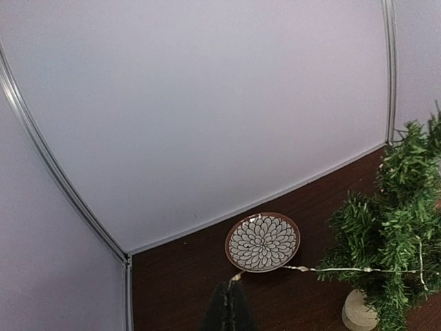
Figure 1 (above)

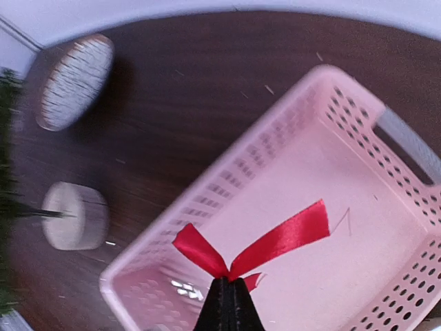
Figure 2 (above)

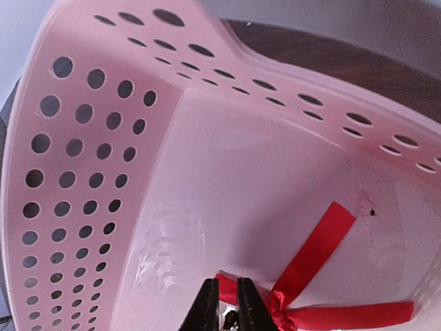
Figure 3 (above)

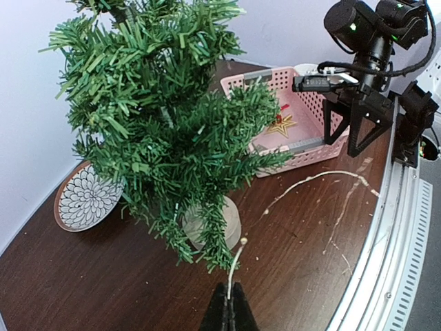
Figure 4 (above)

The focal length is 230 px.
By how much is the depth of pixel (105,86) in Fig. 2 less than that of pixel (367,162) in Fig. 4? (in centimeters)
11.6 centimeters
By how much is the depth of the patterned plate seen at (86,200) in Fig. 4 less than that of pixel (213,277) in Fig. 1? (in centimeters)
10.7 centimeters
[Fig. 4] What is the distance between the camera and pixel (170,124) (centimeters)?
20.6 centimeters
